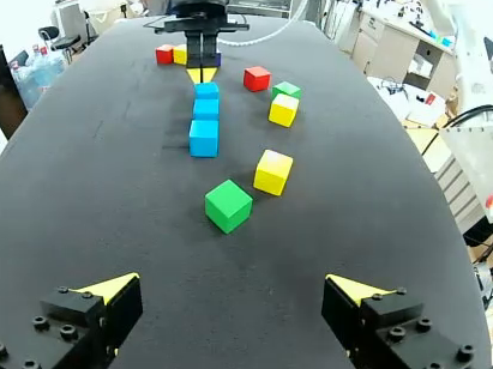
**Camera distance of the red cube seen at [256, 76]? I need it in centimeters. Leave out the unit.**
36.3

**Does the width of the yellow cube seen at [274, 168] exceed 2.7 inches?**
Nope.

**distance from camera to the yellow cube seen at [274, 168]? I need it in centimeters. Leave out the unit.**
24.6

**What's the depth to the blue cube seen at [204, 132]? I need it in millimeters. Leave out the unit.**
272

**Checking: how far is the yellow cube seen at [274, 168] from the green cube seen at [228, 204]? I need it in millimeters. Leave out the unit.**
62

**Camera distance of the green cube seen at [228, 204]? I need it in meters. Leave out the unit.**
0.217

